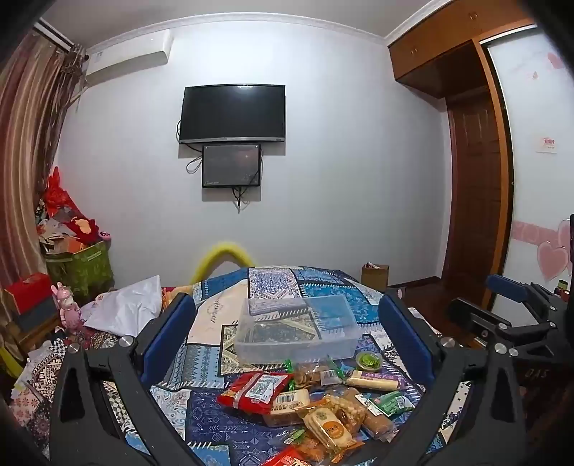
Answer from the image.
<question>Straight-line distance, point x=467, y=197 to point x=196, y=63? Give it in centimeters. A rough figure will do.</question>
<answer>263 centimeters</answer>
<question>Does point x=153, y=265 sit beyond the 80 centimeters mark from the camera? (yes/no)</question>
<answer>yes</answer>
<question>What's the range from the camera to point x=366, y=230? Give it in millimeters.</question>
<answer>1726 millimeters</answer>
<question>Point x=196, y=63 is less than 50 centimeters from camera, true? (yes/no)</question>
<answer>no</answer>
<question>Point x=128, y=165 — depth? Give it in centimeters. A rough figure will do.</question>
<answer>127 centimeters</answer>
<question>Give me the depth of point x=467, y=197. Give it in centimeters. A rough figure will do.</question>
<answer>157 centimeters</answer>
